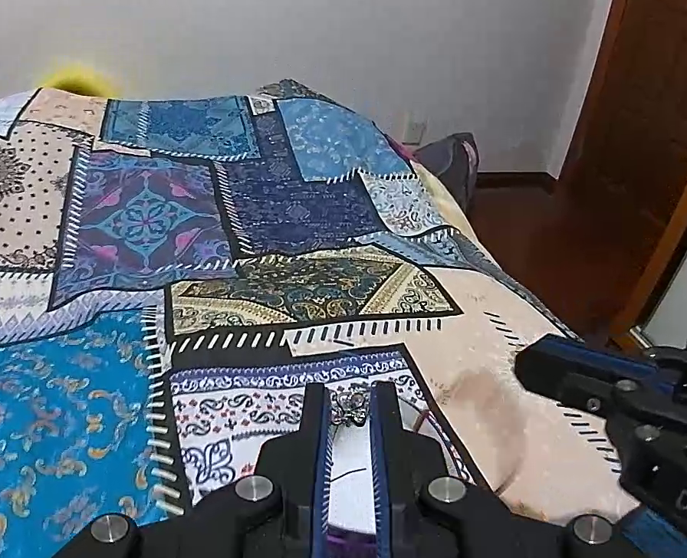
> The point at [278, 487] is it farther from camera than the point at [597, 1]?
no
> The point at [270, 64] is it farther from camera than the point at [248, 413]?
yes
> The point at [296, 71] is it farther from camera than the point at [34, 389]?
yes
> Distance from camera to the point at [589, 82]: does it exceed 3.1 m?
no
